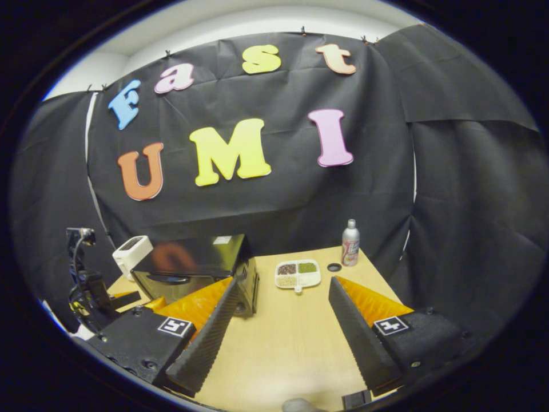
> How far from the camera would you say the table at column 285, row 343 is, in cm? Format: JSON
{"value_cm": 33}
> Does point column 151, row 145 fall at a range of less than 160cm from the camera? Format: JSON
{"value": true}
> I'd like to know the distance between point column 404, row 184 and the table at column 285, row 343. Answer in cm. Format: JSON
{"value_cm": 89}
> What's the distance from my viewpoint to point column 292, row 79, in cm? Format: JSON
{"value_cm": 66}
